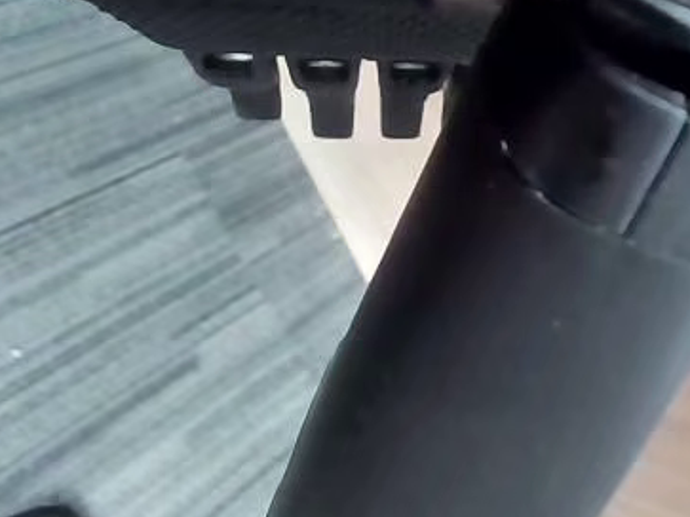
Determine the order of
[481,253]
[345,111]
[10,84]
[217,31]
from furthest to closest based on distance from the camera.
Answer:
[10,84] → [345,111] → [217,31] → [481,253]

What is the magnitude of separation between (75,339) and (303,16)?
576mm

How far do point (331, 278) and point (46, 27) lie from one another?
0.386m

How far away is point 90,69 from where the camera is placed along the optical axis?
23.09 inches

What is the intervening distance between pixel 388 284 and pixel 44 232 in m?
0.582

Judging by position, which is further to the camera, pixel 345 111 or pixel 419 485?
pixel 345 111

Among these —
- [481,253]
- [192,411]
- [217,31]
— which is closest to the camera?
[481,253]

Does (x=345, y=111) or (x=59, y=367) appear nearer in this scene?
(x=345, y=111)

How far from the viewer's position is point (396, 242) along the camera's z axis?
0.065 metres

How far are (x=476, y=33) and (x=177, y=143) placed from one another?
0.590 meters

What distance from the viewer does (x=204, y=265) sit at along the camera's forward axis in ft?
2.081

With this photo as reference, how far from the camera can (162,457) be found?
61.7 cm

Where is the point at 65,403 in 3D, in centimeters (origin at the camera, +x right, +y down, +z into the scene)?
(-25.7, 13.3, 58.0)

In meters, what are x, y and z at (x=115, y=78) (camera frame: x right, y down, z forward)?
(-0.229, -0.182, 0.595)

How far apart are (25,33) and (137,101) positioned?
10.9 centimetres

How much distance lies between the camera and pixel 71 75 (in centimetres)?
57.9

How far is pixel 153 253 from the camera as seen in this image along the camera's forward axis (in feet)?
2.008

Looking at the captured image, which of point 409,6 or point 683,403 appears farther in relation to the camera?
point 683,403

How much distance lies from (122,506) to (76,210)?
0.290 m

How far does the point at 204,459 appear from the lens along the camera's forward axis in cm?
63.4

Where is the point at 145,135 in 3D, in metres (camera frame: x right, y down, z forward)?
(-0.203, -0.127, 0.608)

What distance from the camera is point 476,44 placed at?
76mm

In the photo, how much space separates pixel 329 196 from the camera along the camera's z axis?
0.688m
